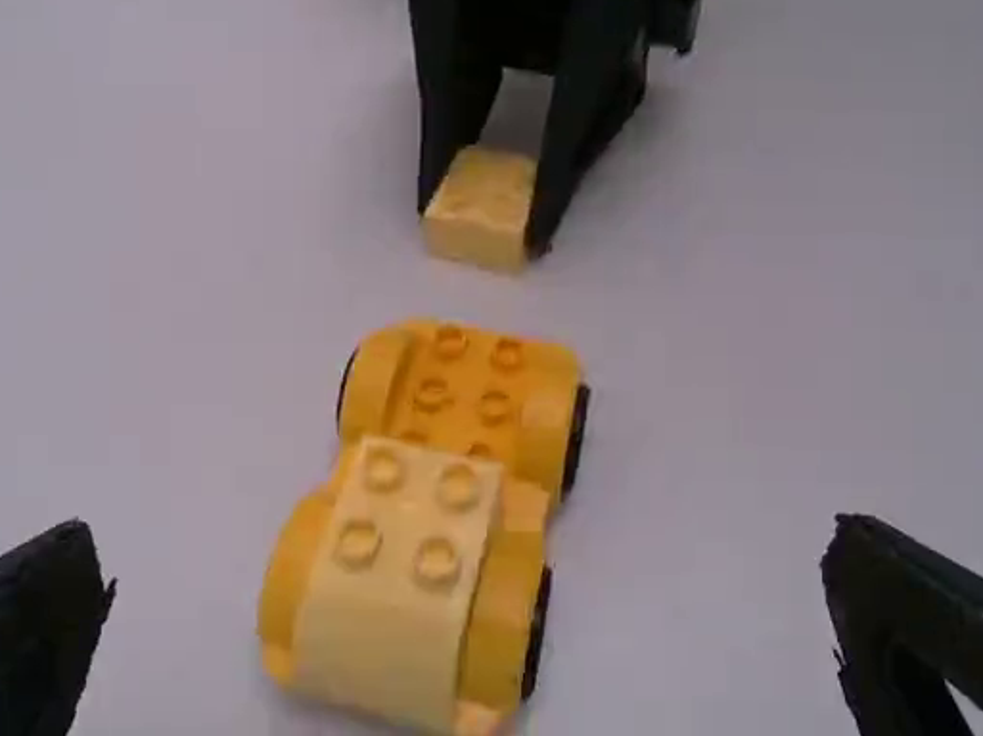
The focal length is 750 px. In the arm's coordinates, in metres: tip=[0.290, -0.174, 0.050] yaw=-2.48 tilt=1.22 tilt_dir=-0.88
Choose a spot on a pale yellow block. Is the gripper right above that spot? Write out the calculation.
Pale yellow block: at (391, 579)
Going straight down, the gripper lands at: (498, 708)
Offset right in the picture ≈ -0.019 m
Offset up in the picture ≈ 0.019 m
Picture right, in the arm's axes = (cos(yaw), sin(yaw)) = (cos(-2.48), sin(-2.48)) = (-0.789, -0.614)
Picture up, in the arm's axes = (-sin(yaw), cos(yaw)) = (0.614, -0.789)
Move = offset right × picture right + offset up × picture up = -0.019 × (-0.789, -0.614) + 0.019 × (0.614, -0.789) = (0.027, -0.003) m
Target = tip + move = (0.290, -0.174) + (0.027, -0.003) = (0.317, -0.177) m
Length of the move = √(0.027² + (-0.003)²) = 0.027 m
Lined up (within 0.02 m)? 0.027 ≥ 0.02, so no
